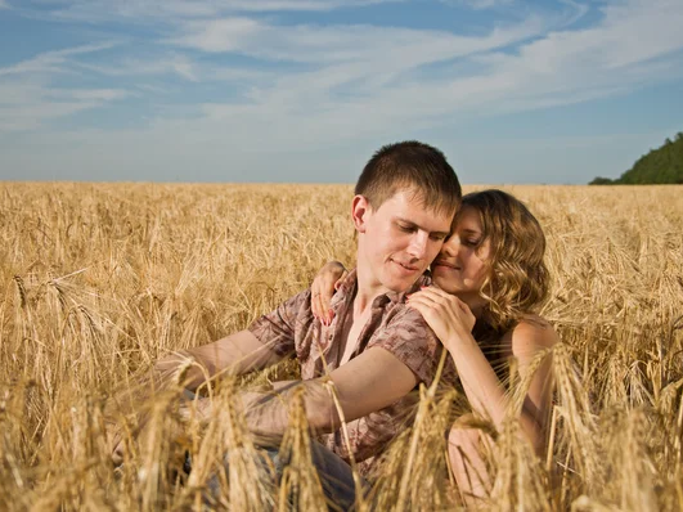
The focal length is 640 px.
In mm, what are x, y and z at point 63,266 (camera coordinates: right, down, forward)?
(-1468, 58, 3388)

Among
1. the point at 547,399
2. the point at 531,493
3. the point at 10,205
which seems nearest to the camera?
the point at 531,493

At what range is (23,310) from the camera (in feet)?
6.51

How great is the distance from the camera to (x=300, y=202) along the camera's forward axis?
9.50 metres

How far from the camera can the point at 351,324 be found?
217 cm

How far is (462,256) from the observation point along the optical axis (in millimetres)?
2148

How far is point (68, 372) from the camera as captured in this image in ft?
5.93

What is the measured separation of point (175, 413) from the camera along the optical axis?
1.11m

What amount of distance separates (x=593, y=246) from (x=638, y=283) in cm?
62

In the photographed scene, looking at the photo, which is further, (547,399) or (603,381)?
(603,381)

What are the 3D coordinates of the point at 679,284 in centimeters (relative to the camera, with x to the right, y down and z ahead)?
(150, 13, 283)

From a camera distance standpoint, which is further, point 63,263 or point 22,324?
point 63,263

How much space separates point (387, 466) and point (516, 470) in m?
0.22

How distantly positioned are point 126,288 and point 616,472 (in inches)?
83.8

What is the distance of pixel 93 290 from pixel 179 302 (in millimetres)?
338

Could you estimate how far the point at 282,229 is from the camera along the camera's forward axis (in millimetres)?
3973

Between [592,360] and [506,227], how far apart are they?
2.45 feet

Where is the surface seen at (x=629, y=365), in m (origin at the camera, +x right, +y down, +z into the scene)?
(0.96, 0.37, 2.13)

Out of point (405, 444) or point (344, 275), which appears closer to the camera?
point (405, 444)

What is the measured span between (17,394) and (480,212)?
1.52 m

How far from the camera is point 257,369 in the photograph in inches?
91.2

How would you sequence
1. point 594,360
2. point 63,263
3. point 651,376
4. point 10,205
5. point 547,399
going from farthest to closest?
point 10,205
point 63,263
point 594,360
point 651,376
point 547,399

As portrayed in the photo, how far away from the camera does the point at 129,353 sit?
233 cm
